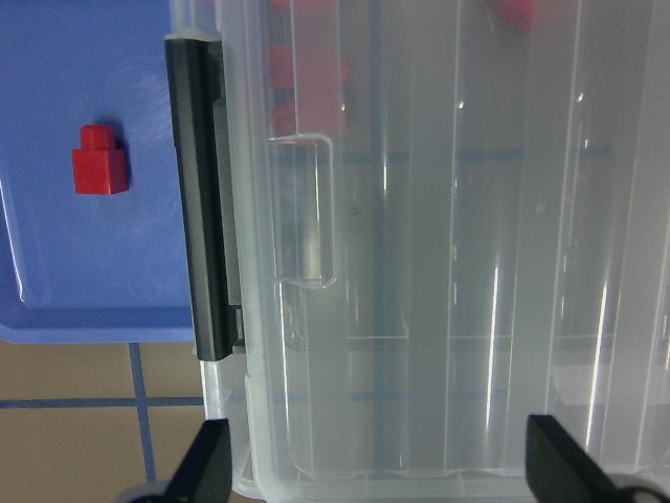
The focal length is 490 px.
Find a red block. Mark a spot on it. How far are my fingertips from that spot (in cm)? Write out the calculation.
Where the fingertips would meet: pixel (375, 427), depth ≈ 16.0 cm
Red block: pixel (98, 162), depth ≈ 39.5 cm
Ahead = object depth − fingertip depth = 39.5 − 16.0 = 23.5 cm
Right of the fingertips ≈ -20.7 cm
Down from the fingertips ≈ -13.1 cm
Total distance = √(ahead² + right² + down²) = √(23.5² + (-20.7)² + (-13.1)²) = 33.9 cm
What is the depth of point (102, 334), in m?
0.44
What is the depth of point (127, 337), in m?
0.44
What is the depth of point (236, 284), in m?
0.27
